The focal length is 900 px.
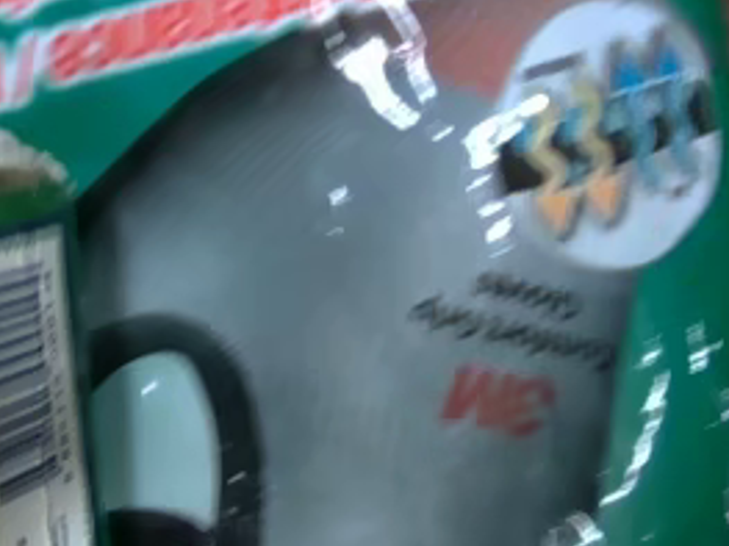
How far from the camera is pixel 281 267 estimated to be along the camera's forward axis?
0.115 meters

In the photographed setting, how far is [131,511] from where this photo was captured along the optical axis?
0.364ft

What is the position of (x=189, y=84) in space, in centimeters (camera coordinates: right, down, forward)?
(-2.2, -2.4, 11.2)

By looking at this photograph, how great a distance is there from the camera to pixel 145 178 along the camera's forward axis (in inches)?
4.37

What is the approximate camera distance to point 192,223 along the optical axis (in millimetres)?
112

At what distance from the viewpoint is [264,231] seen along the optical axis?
0.376 feet

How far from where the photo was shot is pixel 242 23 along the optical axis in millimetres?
114

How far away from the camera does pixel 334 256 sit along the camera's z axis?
0.117 m

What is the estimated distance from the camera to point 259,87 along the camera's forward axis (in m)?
0.114

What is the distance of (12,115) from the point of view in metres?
0.106

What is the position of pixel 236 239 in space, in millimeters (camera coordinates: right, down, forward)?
(-16, -4, 114)
